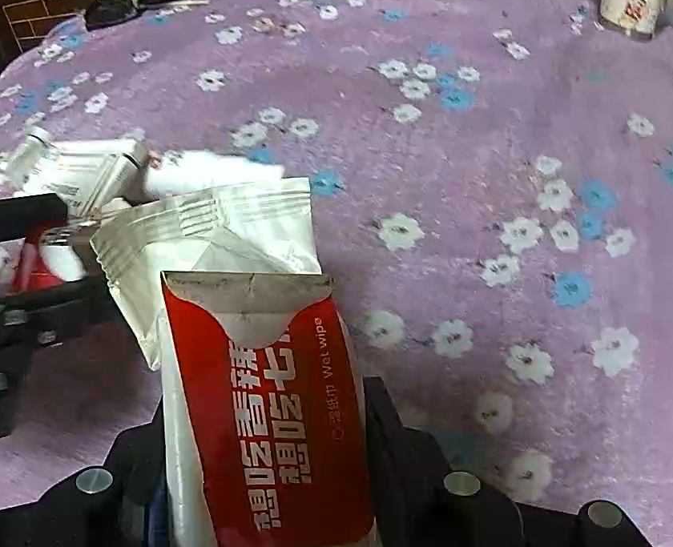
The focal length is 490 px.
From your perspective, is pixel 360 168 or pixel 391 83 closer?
pixel 360 168

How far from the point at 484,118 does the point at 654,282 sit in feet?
0.533

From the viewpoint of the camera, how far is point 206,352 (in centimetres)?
9.9

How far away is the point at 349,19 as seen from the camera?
1.440 ft

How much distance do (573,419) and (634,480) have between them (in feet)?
0.128

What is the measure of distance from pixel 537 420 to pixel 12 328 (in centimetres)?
19.1

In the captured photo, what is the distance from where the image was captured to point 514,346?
8.02 inches

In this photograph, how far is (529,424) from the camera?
181 millimetres

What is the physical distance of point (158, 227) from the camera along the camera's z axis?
123 millimetres

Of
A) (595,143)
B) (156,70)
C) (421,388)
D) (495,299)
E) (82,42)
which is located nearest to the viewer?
(421,388)

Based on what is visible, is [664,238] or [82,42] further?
[82,42]

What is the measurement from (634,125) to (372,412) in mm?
320

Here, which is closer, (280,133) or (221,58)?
(280,133)

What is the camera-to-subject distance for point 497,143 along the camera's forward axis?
299 millimetres

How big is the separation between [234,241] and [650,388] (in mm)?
186

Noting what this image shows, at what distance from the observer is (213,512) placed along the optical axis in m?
0.082

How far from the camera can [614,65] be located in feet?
1.214

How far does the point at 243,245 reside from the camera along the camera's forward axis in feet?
0.441

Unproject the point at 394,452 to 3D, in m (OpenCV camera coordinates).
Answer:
(0.012, 0.035, 0.092)

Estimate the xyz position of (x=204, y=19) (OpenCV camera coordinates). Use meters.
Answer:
(-0.139, -0.281, 0.478)

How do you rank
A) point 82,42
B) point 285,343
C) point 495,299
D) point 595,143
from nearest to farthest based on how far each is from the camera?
1. point 285,343
2. point 495,299
3. point 595,143
4. point 82,42

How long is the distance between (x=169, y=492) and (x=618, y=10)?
1.880ft

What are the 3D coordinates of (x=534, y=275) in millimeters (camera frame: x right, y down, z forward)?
(98, 1, 228)
